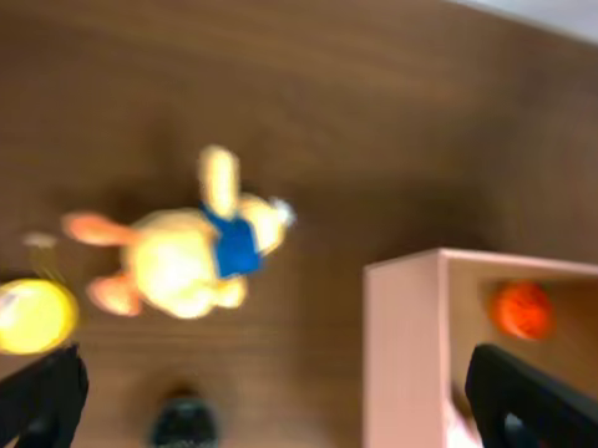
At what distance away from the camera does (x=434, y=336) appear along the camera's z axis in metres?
0.27

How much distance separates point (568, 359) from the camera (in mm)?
375

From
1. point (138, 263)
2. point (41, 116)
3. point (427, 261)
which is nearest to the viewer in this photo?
point (138, 263)

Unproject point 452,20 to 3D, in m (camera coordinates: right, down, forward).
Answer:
(0.179, -0.238, 0.478)

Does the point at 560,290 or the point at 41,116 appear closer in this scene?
the point at 41,116

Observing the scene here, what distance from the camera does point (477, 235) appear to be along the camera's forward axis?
41.6 cm

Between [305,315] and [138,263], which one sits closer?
[138,263]

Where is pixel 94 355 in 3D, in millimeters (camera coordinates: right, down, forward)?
(-150, 96, 286)

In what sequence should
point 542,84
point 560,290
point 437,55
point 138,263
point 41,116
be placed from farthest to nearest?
point 542,84 > point 437,55 > point 560,290 > point 41,116 > point 138,263

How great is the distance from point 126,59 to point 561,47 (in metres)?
0.52

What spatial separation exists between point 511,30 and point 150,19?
423 millimetres

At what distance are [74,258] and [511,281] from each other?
15.39 inches

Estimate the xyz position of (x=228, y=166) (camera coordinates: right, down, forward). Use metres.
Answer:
(-0.050, -0.041, 0.284)

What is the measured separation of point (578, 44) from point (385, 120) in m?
0.33

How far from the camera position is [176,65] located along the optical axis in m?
0.36

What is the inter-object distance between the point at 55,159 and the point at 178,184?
0.317 ft

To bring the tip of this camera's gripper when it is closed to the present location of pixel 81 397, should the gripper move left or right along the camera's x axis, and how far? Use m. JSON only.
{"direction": "left", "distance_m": 0.046}

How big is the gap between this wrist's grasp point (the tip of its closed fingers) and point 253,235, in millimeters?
197

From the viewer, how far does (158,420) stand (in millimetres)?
270

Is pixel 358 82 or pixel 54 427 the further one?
pixel 358 82

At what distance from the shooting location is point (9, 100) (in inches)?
12.13

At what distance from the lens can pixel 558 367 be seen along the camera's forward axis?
15.12 inches

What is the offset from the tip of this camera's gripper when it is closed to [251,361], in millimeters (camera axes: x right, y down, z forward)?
(-33, 75, 224)

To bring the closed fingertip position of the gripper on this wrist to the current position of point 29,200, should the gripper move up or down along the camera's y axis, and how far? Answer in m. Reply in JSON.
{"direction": "up", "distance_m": 0.052}

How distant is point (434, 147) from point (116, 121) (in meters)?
0.31

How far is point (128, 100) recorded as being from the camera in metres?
0.34

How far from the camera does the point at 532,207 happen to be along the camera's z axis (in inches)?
17.60
